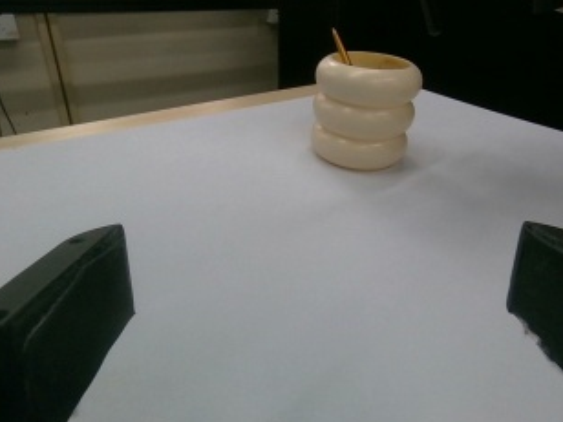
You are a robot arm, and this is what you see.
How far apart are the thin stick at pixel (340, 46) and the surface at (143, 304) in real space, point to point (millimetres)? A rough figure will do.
310

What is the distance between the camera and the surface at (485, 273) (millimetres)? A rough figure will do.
276

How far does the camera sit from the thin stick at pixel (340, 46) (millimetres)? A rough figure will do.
398

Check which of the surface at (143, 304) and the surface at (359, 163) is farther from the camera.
surface at (359, 163)

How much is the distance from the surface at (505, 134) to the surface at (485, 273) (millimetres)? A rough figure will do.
316

